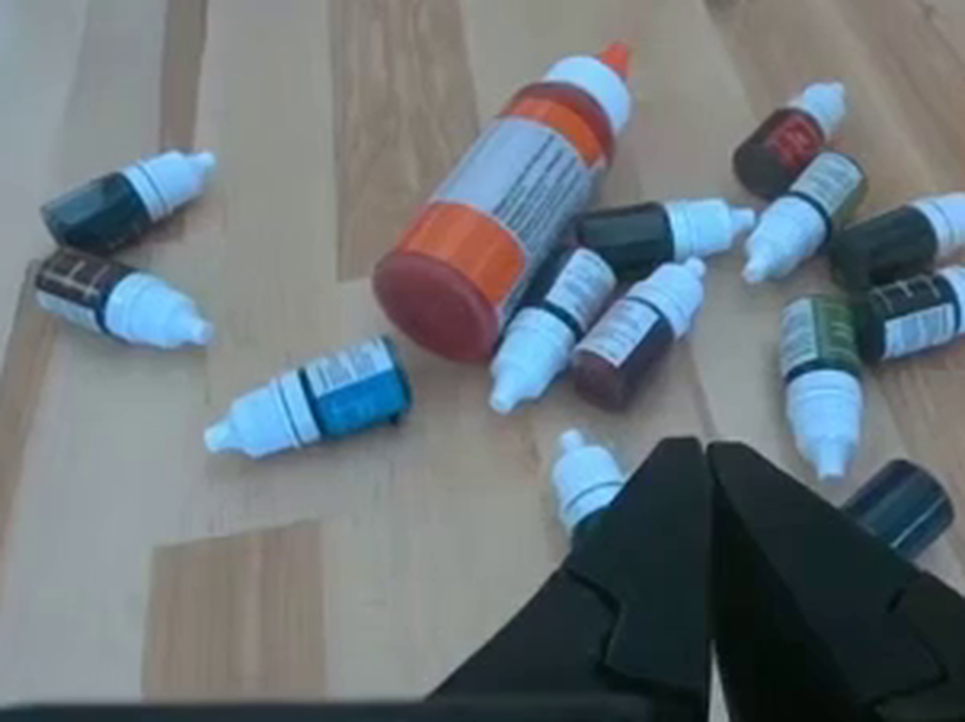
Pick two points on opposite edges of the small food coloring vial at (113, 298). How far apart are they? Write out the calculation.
True size ≈ 5.0 cm
Edge pixels: (35, 273), (211, 331)
Apparent size = √((211 − 35)² + (331 − 273)²) = 185 px
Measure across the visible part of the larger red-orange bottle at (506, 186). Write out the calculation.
True size ≈ 3.1 cm
Edge pixels: (465, 161), (568, 225)
Apparent size = √((568 − 465)² + (225 − 161)²) = 121 px
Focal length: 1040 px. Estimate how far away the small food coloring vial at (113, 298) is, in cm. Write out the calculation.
Depth = focal length × true size ÷ apparent size = 1040 × 5.0 ÷ 185 = 28.1 cm
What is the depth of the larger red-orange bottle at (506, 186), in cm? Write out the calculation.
Depth = focal length × true size ÷ apparent size = 1040 × 3.1 ÷ 121 = 26.6 cm
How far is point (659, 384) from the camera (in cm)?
26.4
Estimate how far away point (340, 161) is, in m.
0.322
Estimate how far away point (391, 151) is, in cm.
32.4
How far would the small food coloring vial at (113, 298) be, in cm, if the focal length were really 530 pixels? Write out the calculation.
Depth = focal length × true size ÷ apparent size = 530 × 5.0 ÷ 185 = 14.3 cm
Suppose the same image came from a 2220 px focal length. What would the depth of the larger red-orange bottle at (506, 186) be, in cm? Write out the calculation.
Depth = focal length × true size ÷ apparent size = 2220 × 3.1 ÷ 121 = 56.9 cm
